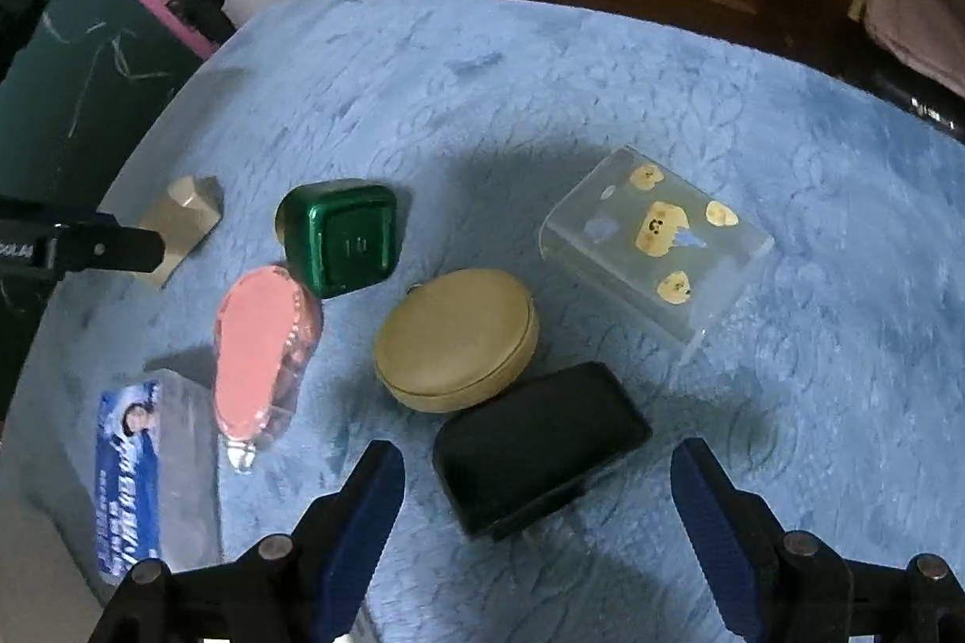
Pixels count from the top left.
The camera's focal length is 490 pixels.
**The tin: how wide (centimetres)? Roughly is fine.**
5

**For this image, determine the depth of the tin. (in centimetres) Roughly is fine.**
15

